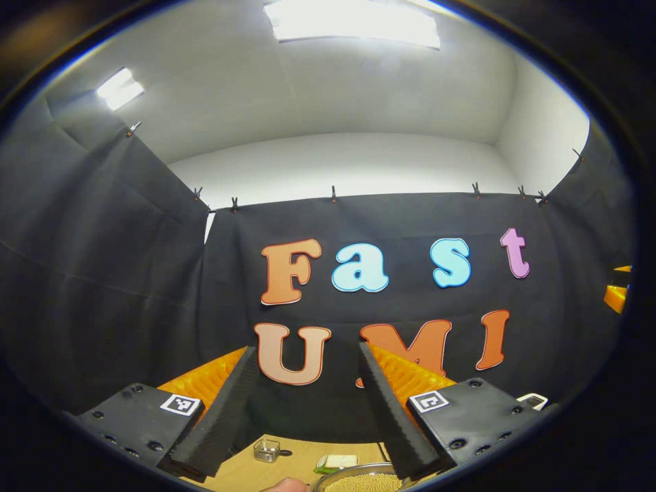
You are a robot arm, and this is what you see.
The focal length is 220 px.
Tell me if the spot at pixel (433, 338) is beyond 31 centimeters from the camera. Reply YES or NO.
YES
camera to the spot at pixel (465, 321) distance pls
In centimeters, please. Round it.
61 centimeters
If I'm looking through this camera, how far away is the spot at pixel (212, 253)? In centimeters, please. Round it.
78 centimeters
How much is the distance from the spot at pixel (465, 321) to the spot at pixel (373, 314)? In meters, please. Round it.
0.34 meters
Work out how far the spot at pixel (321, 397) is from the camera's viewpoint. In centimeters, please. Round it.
58 centimeters
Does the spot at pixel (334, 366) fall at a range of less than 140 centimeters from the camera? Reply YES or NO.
YES
